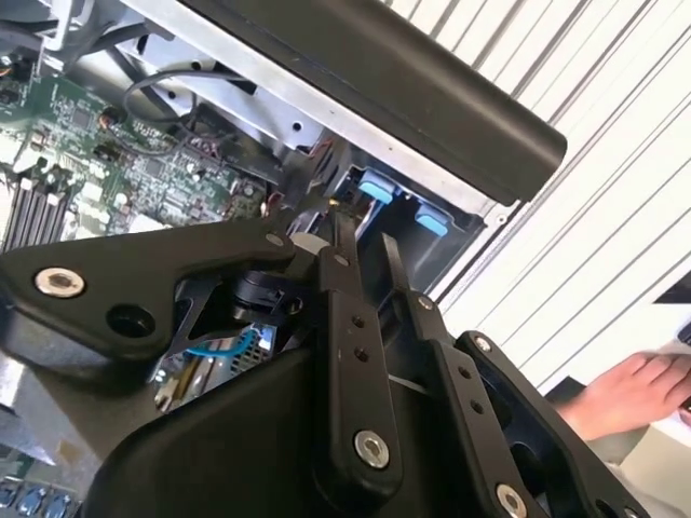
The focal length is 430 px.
(1) In the actual world, point x=261, y=273 is how far from point x=374, y=72? Tell me briefly.
Solution: About 9.9cm.
(2) Point x=82, y=212 is how far from point x=353, y=101? Tell me briefly.
Solution: Best guess: 28.5cm.
(3) What's the range from the camera to point x=82, y=212? Answer in a sentence.
Solution: Point x=82, y=212 sits about 34.8cm away.
(4) camera to point x=307, y=323 distance pls
Tell me briefly.
Solution: Around 10.2cm.
(5) what is distance of point x=374, y=72 to the camera
Answer in a sentence.
Solution: Point x=374, y=72 sits about 16.1cm away.
